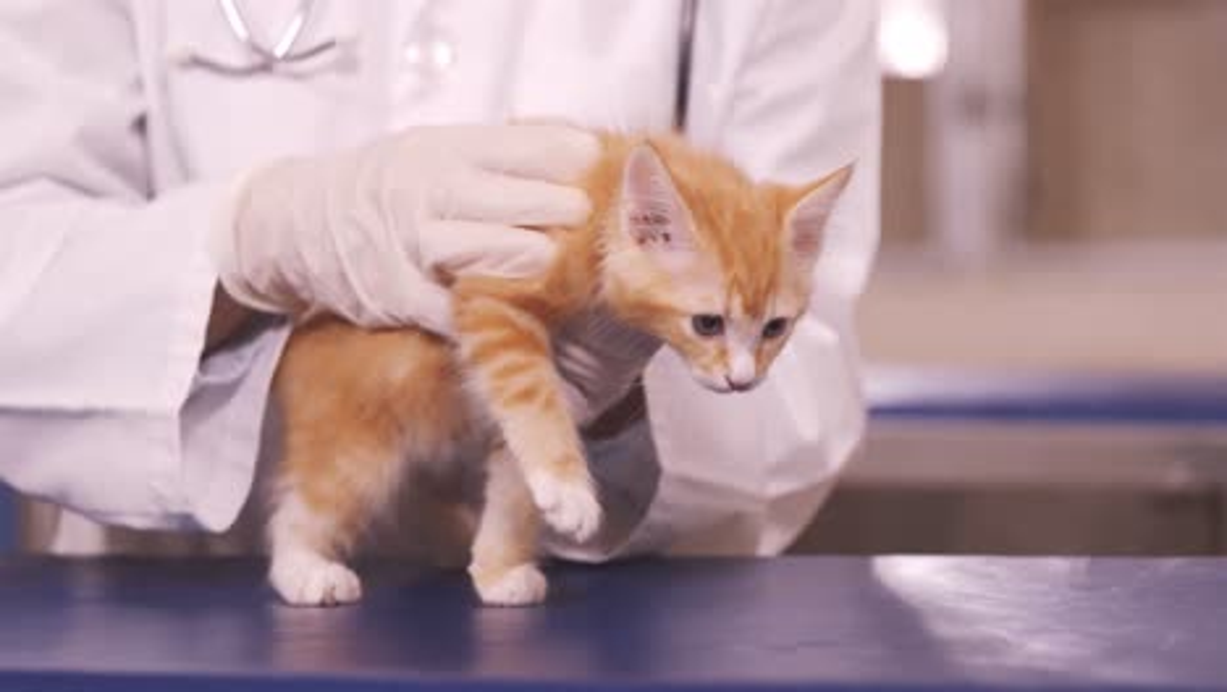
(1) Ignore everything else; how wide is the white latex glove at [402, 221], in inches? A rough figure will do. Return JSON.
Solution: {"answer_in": 3}
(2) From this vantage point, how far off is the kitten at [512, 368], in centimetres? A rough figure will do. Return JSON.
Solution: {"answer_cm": 114}
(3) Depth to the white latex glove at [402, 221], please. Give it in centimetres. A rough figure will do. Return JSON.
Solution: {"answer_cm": 120}
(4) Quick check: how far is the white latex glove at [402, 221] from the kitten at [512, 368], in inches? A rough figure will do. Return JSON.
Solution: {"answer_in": 4}
